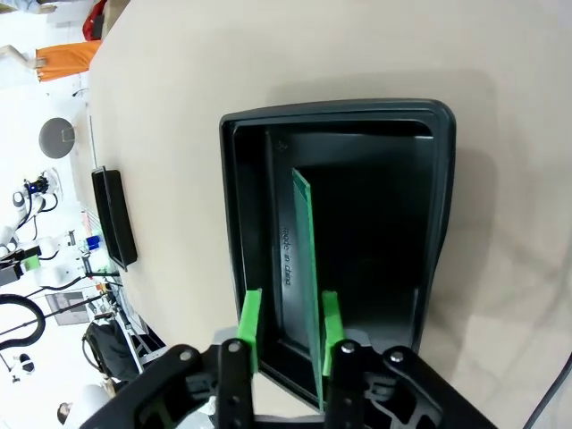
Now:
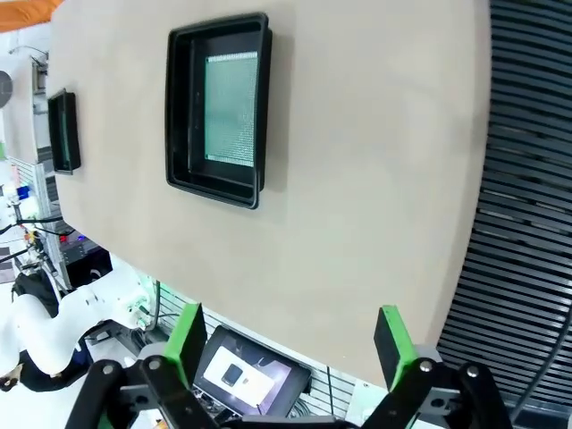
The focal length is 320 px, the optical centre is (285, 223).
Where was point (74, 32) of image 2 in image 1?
[109, 91]
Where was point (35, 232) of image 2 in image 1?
[106, 285]
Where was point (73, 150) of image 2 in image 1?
[124, 244]
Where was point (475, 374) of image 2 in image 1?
on the gripper
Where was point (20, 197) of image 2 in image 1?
[90, 248]
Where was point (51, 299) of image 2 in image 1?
[124, 352]
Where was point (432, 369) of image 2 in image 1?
on the gripper
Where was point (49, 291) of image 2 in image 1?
[122, 344]
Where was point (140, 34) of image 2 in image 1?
[182, 104]
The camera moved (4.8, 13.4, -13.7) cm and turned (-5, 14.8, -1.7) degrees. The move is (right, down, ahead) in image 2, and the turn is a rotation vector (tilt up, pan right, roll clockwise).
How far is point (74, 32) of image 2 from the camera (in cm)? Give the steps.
Same point in image 1: (109, 91)
Lens distortion: too large to triangulate
Depth by eye ≈ 48.3 cm
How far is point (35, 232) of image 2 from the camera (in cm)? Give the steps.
Same point in image 1: (106, 285)
Lens distortion: too large to triangulate
Depth by eye ≈ 148.9 cm
